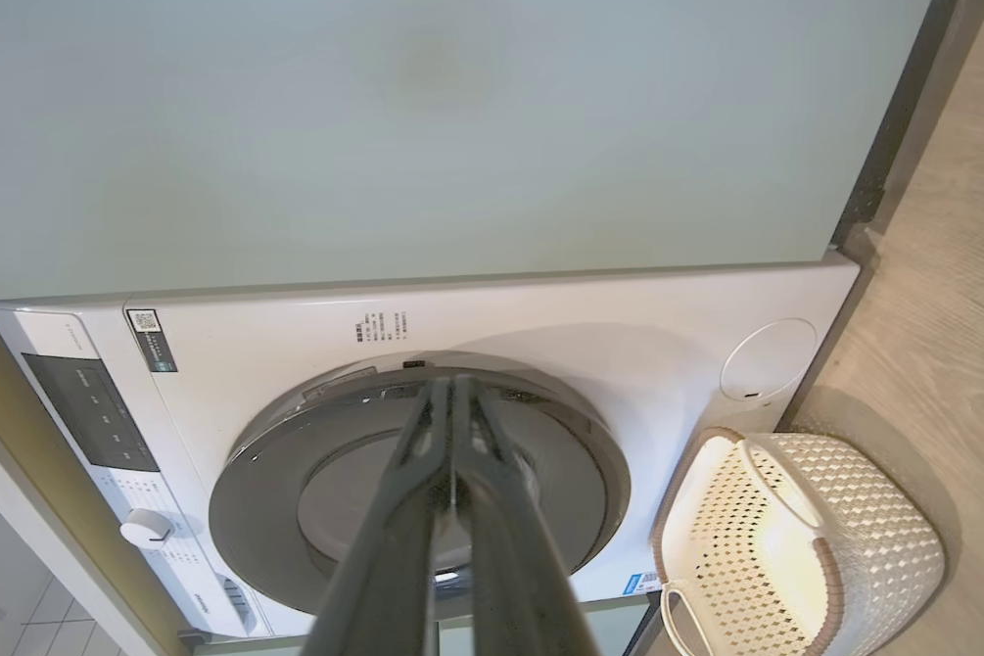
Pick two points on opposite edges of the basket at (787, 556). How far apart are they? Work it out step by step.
True size ~ 31.6 cm
Edges: (655, 556), (943, 556)
Size in the image = 943 - 655 = 288 px
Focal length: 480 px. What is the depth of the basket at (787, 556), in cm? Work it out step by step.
Depth = focal length * true size / size in the image = 480 * 31.6 / 288 = 52.7 cm
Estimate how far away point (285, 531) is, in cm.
54.0
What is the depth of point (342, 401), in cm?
42.4
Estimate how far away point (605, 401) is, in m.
0.51
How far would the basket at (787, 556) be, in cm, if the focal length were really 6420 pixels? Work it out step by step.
Depth = focal length * true size / size in the image = 6420 * 31.6 / 288 = 704.4 cm
